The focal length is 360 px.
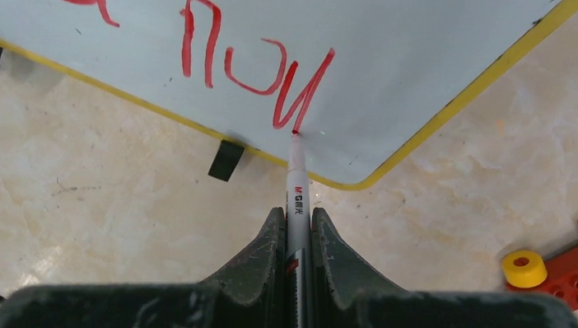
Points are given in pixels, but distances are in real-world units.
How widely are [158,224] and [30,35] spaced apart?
129 millimetres

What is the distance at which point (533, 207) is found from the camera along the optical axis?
0.251m

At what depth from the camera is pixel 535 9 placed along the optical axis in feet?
0.327

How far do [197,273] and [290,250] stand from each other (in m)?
0.180

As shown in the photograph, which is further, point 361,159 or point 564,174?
point 564,174

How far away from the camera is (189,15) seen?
0.470 feet

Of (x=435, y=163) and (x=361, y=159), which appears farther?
(x=435, y=163)

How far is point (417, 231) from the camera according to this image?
0.831ft

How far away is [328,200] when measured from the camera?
0.247 m

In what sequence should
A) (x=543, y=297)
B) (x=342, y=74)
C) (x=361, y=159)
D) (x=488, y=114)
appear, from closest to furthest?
(x=543, y=297), (x=342, y=74), (x=361, y=159), (x=488, y=114)

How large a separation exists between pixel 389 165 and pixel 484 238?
0.131 m

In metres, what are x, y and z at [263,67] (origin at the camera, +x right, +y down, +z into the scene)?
(-0.010, -0.041, 0.154)

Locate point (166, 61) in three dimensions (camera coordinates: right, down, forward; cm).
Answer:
(-5.7, -4.8, 16.9)

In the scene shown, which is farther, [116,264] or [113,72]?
[116,264]

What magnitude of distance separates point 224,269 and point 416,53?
9.7 cm

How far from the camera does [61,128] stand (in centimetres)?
23.3

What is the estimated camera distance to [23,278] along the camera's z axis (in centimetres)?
25.3

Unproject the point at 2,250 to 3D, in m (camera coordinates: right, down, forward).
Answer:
(-0.191, 0.058, 0.249)

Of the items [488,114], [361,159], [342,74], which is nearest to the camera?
[342,74]

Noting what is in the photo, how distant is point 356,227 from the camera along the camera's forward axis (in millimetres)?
252

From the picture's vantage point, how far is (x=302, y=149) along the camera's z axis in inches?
6.68

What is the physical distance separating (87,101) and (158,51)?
0.306 ft

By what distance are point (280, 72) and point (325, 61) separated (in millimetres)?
22
